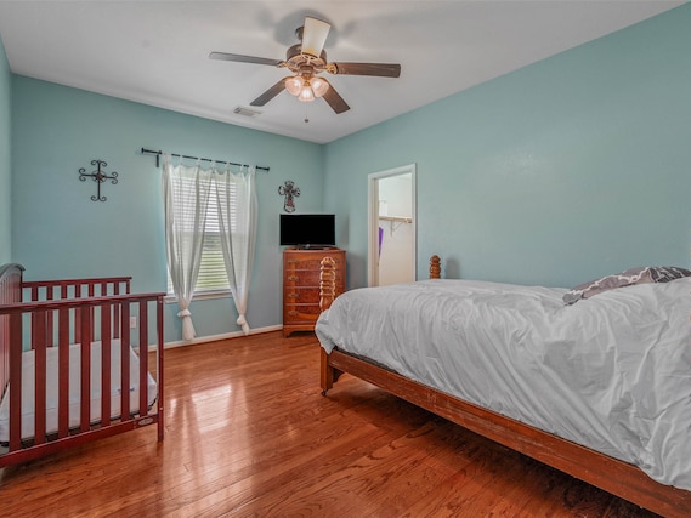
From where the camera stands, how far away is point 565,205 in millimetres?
2780

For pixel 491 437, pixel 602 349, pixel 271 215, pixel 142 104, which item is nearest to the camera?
pixel 602 349

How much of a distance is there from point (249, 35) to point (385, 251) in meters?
3.56

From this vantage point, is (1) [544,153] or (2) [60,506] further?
(1) [544,153]

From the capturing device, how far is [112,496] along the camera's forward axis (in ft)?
4.88

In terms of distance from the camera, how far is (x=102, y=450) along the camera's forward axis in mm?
1829

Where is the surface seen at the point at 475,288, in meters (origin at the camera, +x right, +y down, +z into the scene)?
(0.94, 0.21, 2.52)

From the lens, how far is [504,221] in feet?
10.3

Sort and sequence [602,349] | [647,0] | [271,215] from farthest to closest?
1. [271,215]
2. [647,0]
3. [602,349]

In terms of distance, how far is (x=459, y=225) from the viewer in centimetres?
348

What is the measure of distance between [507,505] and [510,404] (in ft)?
1.38

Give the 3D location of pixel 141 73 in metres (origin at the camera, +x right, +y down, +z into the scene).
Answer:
(-1.81, -1.64, 2.92)

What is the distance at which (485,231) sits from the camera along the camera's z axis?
3.29 meters

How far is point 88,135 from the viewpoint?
3.23 m

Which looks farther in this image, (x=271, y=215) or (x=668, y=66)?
(x=271, y=215)

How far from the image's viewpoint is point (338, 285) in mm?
4434

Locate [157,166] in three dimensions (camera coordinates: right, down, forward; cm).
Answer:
(-207, -101, 363)

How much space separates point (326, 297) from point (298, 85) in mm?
1740

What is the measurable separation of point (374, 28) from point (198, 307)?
131 inches

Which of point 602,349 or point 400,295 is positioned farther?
point 400,295

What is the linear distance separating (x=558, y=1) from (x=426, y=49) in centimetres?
84

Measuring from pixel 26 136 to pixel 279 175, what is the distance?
261 cm

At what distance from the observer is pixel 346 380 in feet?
9.57
